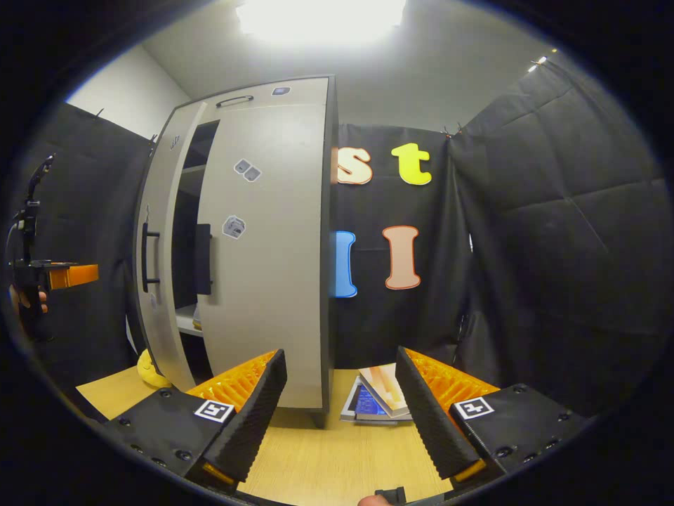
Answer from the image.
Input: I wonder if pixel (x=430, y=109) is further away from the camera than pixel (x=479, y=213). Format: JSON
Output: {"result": true}
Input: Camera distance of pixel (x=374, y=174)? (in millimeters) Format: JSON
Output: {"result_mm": 1031}
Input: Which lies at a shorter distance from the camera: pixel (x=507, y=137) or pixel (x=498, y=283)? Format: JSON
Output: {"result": "pixel (x=507, y=137)"}
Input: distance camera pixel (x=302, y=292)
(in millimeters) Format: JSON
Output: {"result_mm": 419}
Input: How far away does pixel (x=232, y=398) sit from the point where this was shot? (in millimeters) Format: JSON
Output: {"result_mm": 79}
